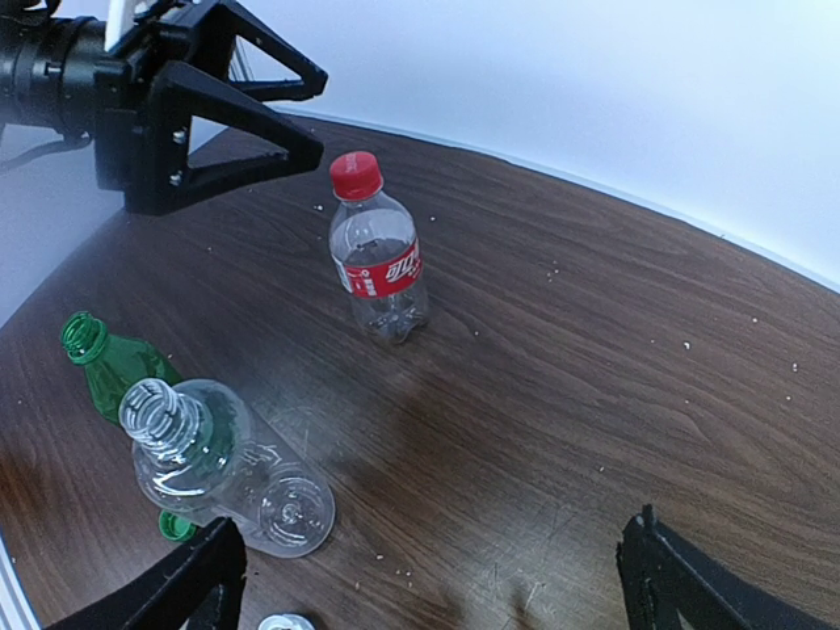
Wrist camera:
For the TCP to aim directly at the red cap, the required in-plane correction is 0.043 m left and 0.059 m up.
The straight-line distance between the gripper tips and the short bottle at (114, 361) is 0.235 m.
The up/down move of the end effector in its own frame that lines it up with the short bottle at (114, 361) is 0.031 m down.
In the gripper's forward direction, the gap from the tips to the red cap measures 0.203 m.
